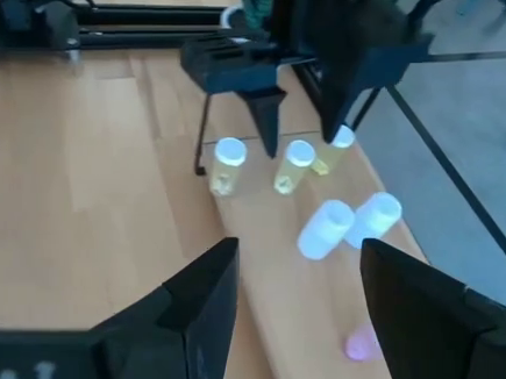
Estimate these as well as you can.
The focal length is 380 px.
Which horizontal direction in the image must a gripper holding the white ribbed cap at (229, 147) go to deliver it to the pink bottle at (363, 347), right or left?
right
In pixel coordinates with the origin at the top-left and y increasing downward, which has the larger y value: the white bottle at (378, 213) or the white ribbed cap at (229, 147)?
the white bottle
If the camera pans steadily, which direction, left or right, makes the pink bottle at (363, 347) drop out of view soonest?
left
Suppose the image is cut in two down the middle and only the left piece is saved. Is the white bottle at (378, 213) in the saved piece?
no
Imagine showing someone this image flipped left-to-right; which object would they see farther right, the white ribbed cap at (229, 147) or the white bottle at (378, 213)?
the white ribbed cap
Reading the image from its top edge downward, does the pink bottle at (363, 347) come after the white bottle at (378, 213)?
yes
